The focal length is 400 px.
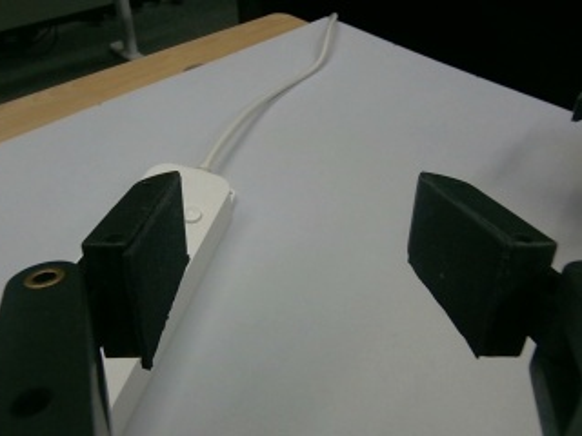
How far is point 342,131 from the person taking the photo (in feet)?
1.386

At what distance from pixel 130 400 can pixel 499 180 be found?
36.6cm

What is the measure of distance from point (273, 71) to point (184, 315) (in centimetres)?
35.5

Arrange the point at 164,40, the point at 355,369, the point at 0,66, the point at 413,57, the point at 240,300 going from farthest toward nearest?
the point at 164,40, the point at 0,66, the point at 413,57, the point at 240,300, the point at 355,369

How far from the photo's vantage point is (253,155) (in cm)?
38.1

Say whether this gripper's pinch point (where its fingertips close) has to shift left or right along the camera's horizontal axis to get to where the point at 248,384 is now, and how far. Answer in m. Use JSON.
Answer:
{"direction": "left", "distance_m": 0.029}

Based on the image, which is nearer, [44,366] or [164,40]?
[44,366]

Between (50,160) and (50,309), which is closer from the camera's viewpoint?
(50,309)

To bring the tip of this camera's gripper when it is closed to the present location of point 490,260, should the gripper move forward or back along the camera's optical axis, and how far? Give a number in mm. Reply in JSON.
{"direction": "back", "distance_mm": 34}

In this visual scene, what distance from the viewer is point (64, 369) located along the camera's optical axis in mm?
52

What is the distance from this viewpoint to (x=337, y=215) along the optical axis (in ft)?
1.101

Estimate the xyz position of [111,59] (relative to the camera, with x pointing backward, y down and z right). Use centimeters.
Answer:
(-187.0, -77.4, -87.1)

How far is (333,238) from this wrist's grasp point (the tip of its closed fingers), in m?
0.208

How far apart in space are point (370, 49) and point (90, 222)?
0.459 m

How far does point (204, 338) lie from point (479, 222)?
20.4cm

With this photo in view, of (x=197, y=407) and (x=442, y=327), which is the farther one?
(x=442, y=327)

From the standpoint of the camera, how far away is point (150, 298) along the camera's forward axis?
81 mm

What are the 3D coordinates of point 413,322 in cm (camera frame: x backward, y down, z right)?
(-27.1, 7.1, 8.3)

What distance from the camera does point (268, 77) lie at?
491mm

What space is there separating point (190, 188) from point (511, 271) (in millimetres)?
250

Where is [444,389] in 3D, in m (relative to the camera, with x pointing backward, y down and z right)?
(-0.241, 0.104, 0.092)

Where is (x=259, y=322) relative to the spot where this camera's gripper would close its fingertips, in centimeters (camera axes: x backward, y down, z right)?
(-14.7, 6.7, -2.5)

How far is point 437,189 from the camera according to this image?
0.312 feet

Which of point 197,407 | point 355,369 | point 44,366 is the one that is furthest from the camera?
point 355,369

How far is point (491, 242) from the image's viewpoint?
77 millimetres

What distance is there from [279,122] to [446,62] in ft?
1.445

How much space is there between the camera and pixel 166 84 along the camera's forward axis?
0.458 meters
